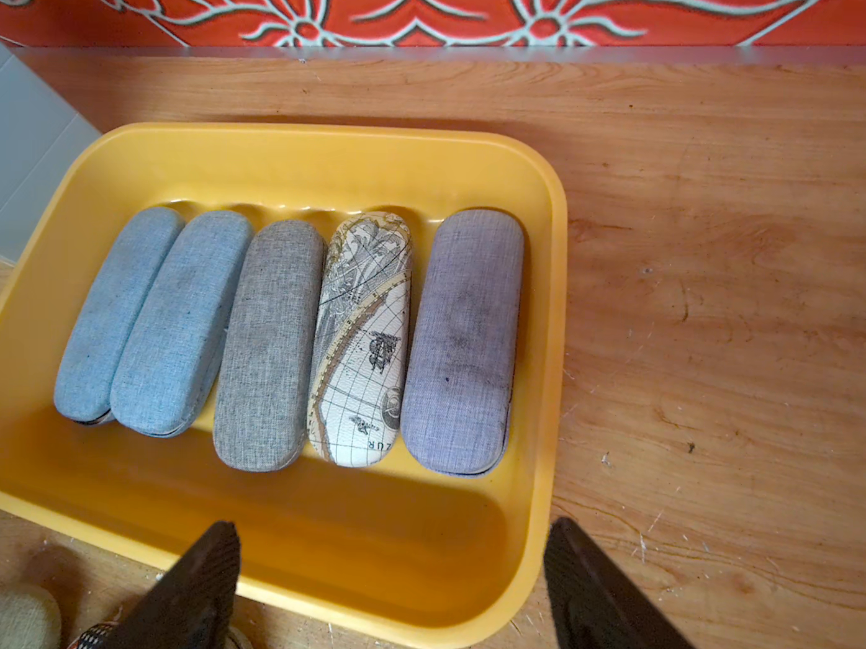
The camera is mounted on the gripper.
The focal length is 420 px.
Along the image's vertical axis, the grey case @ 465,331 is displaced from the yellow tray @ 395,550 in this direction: up.
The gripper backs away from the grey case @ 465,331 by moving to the left.
